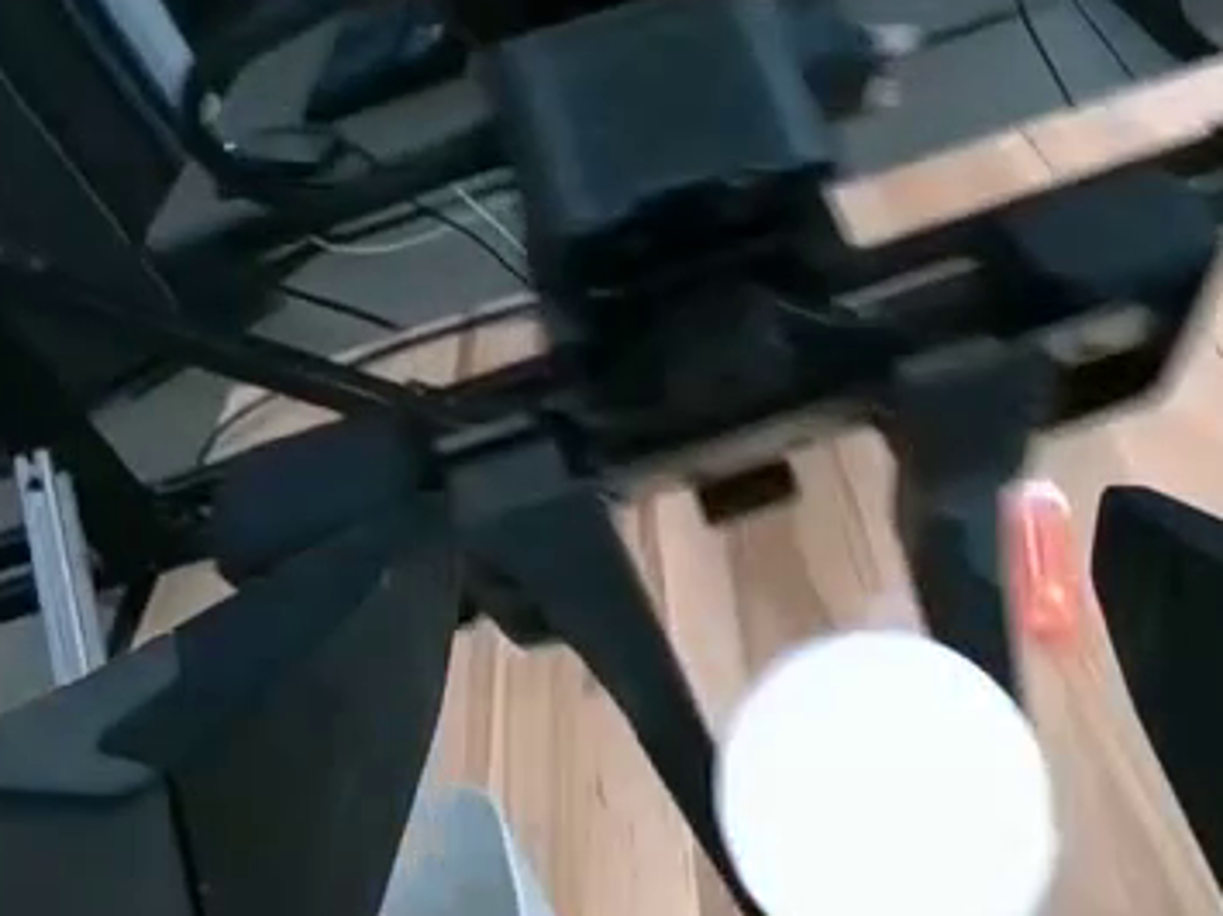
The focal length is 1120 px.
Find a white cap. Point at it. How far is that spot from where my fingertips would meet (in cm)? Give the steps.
Where the fingertips would meet: pixel (800, 526), depth ≈ 10.9 cm
White cap: pixel (883, 769), depth ≈ 15.4 cm
Ahead = object depth - fingertip depth = 15.4 - 10.9 = 4.5 cm
Right of the fingertips ≈ 1.6 cm
Down from the fingertips ≈ 4.1 cm
Straight-line distance = √(ahead² + right² + down²) = √(4.5² + 1.6² + 4.1²) = 6.3 cm
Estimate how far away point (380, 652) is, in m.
0.084
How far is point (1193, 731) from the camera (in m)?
0.089
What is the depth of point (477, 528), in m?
0.188
